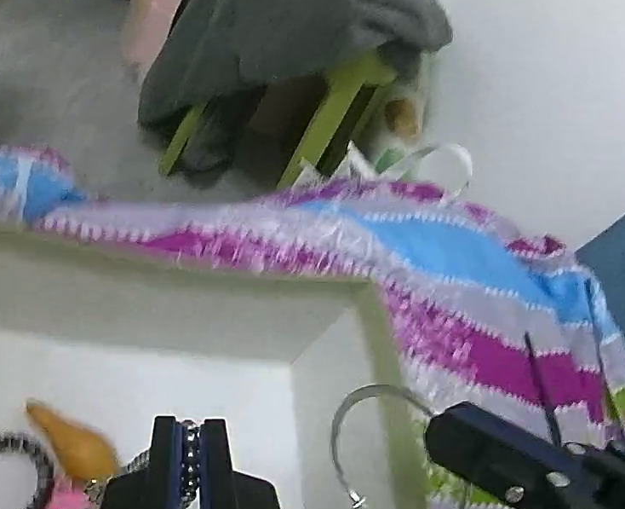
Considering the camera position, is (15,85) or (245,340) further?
(15,85)

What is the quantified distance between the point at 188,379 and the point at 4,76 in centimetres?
103.1

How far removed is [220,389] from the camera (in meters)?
0.315

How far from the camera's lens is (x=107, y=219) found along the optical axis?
349mm

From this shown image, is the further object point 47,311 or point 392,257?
point 392,257

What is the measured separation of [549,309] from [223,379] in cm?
42.3

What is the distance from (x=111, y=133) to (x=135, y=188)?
0.168 meters

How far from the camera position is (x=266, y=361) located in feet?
1.100

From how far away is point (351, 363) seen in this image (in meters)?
0.284

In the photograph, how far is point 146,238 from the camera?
0.342 m

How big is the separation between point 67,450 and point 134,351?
3.20 inches

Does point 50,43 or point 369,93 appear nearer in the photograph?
point 369,93

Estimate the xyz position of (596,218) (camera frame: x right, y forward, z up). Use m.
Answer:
(0.410, 0.669, 0.057)

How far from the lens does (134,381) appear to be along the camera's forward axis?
0.291 metres

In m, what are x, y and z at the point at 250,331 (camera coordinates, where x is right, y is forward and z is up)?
(-0.035, 0.294, -0.043)

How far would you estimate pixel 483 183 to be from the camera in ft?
2.886

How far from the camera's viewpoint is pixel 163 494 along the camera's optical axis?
0.086 meters

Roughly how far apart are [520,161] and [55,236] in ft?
2.516

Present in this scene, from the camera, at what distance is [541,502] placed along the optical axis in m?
0.123

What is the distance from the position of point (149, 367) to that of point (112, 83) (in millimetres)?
1025

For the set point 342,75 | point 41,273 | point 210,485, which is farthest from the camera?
point 342,75

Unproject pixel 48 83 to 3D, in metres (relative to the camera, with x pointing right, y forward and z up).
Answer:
(-0.575, 1.038, 0.404)

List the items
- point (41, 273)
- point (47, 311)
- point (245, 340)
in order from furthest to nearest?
point (245, 340)
point (47, 311)
point (41, 273)
